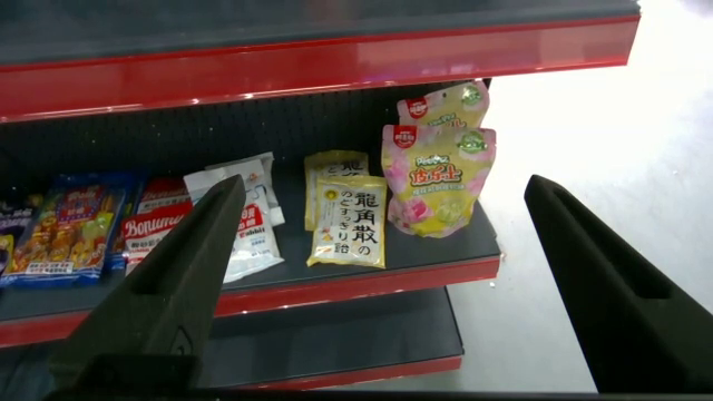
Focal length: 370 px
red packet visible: Y
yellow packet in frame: Y
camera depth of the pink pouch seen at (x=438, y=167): 22.5 inches
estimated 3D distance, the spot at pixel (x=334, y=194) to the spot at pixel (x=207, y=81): 16.6 inches
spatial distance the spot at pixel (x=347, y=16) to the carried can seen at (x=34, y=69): carried can not visible
